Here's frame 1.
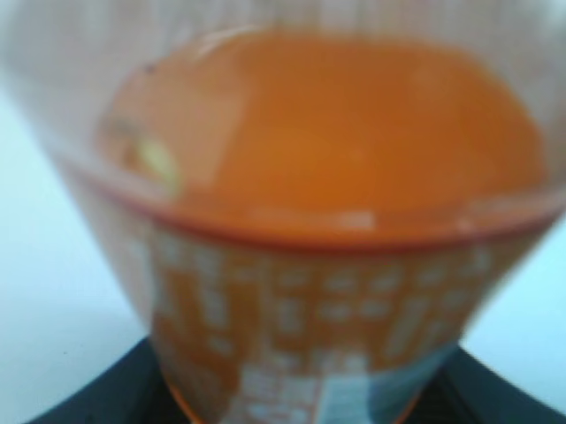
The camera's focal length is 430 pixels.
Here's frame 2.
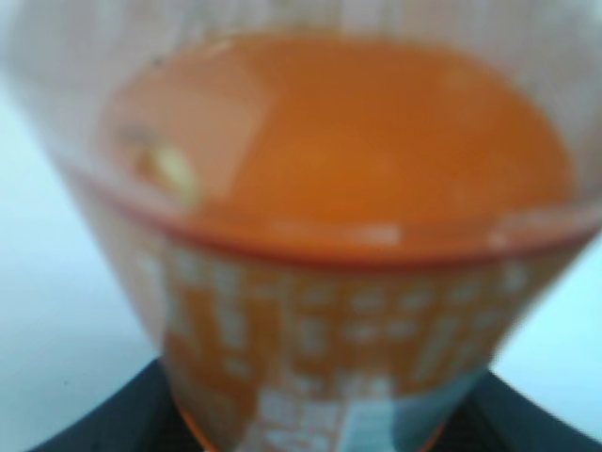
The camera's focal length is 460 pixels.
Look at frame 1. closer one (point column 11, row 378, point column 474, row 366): point column 474, row 366
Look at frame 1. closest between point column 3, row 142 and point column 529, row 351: point column 529, row 351
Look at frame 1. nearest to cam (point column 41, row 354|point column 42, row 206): point column 41, row 354
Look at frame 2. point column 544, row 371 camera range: 172 millimeters
